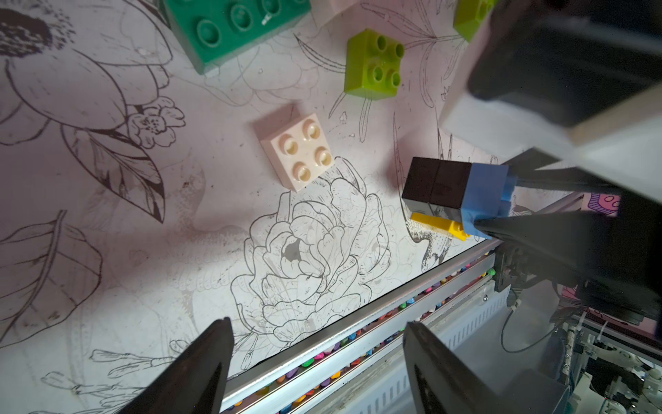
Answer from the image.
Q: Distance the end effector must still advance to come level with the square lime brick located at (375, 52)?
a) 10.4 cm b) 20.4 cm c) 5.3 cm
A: a)
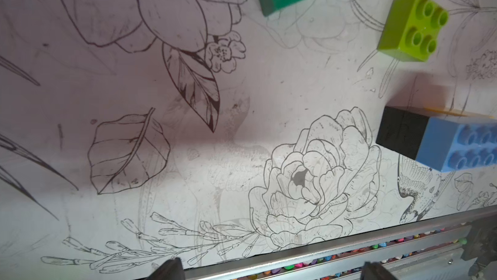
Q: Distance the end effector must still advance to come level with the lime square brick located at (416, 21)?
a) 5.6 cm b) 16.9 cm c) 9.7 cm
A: c)
